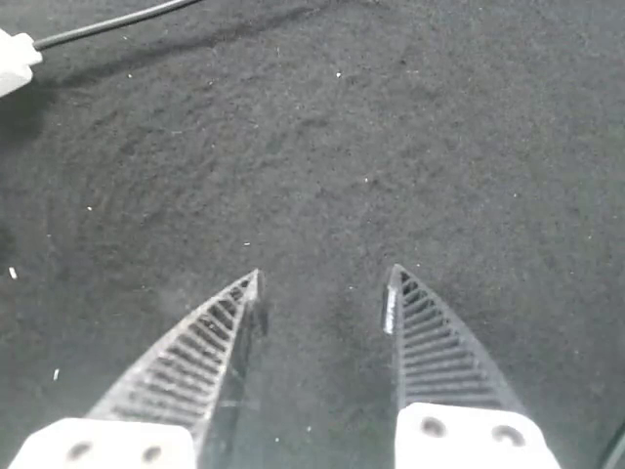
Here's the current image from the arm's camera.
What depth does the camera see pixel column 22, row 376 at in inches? 6.0 in
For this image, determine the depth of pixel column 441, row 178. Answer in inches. 6.7 in
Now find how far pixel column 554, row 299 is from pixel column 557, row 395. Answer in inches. 1.3 in
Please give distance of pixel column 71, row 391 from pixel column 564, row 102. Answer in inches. 8.4 in
